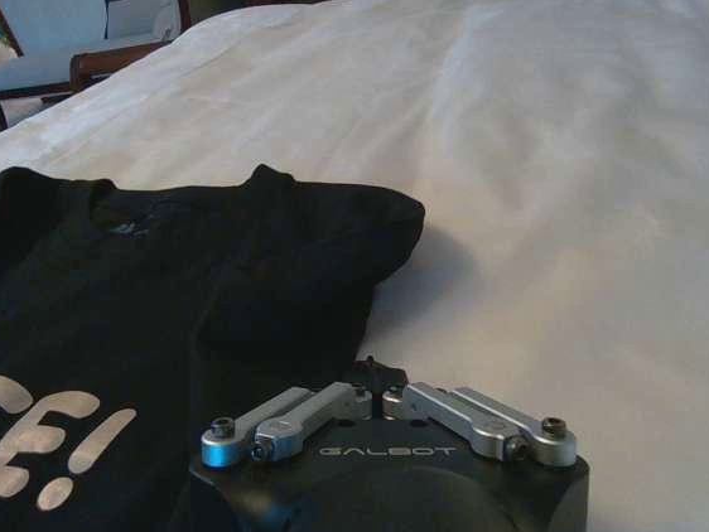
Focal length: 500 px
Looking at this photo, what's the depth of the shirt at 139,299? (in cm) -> 29
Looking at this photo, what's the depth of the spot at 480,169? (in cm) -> 35
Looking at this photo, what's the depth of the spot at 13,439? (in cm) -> 22
